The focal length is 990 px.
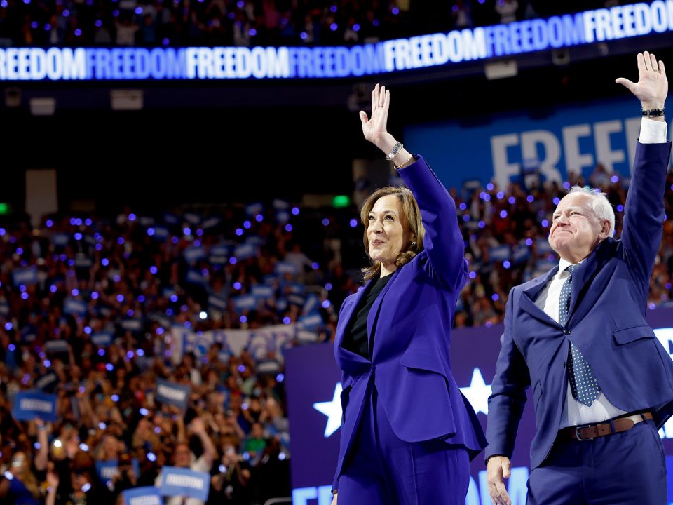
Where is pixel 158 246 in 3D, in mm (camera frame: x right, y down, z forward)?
(-2492, -83, 13754)

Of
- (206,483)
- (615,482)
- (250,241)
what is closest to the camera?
(615,482)

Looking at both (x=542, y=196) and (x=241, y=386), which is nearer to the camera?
(x=241, y=386)

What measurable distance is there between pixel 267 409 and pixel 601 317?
6.45 meters

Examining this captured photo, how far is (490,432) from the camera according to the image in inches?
108

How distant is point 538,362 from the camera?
2.69 meters

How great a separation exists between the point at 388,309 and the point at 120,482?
5322mm

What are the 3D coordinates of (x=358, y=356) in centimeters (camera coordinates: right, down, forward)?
(6, 27, 253)

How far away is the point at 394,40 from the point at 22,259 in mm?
6271

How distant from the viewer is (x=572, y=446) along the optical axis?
2524 mm

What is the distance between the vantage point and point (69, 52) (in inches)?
546

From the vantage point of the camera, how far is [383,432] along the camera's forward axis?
2411mm

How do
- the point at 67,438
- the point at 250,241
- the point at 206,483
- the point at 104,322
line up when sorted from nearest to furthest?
the point at 206,483 < the point at 67,438 < the point at 104,322 < the point at 250,241

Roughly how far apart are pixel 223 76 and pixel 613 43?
5.62 metres

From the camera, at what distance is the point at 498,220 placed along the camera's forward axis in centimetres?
1343

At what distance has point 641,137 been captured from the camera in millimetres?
2655

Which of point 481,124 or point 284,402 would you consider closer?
point 284,402

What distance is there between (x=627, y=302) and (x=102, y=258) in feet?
37.1

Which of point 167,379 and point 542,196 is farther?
point 542,196

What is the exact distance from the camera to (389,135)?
8.44 feet

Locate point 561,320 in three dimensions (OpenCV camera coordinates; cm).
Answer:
(61, 19, 269)

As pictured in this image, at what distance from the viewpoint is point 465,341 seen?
5.55m

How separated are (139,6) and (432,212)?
13022 mm
